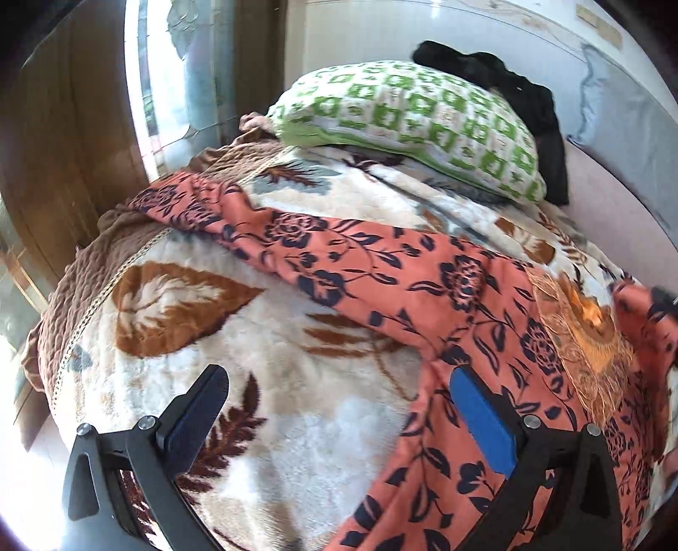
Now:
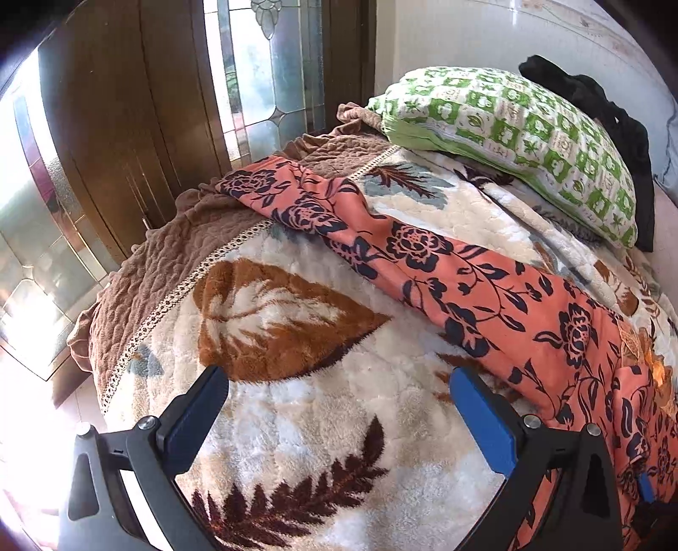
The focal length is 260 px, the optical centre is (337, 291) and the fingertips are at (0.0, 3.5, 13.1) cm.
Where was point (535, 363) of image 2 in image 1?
[410, 310]
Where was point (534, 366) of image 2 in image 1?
[409, 313]
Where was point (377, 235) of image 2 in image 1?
[255, 224]
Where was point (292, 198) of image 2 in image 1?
[185, 205]
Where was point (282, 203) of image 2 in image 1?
[177, 210]
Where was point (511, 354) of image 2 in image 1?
[381, 305]
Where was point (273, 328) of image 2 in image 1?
[167, 310]
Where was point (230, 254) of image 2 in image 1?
[139, 259]
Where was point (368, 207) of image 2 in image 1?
[252, 203]
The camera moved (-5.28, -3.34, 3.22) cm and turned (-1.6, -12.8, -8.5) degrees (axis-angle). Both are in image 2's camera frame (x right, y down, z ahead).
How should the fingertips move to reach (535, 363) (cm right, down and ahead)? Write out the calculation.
Same point in image 1: (410, 310)
Lens distortion: too large to triangulate
Estimated depth ≈ 15.0 cm
Right of the camera ≈ 15.1 cm
Down from the camera ≈ 5.5 cm
From the fingertips = (right, down, depth) - fingertips = (15.1, 5.5, 15.0) - (0.0, 3.5, 13.1) = (15.1, 2.0, 1.9) cm
If I closed now, would that point be between the fingertips? no
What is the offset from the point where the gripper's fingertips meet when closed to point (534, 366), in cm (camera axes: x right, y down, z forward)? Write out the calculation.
Same point in image 1: (409, 313)
Lens distortion: too large to triangulate
Estimated depth ≈ 14.9 cm
Right of the camera ≈ 14.9 cm
Down from the camera ≈ 5.7 cm
From the fingertips = (right, down, depth) - fingertips = (14.9, 5.7, 14.9) - (0.0, 3.5, 13.1) = (14.9, 2.2, 1.8) cm
If I closed now, would that point be between the fingertips? no
